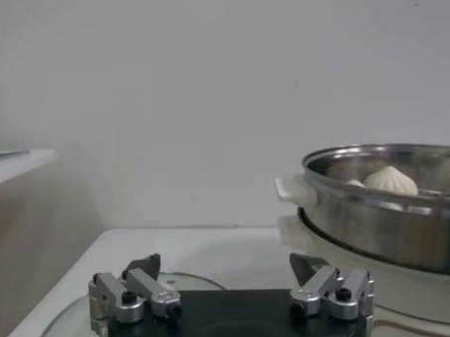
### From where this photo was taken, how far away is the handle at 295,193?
15.4 in.

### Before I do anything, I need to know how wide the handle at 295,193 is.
1.7 in.

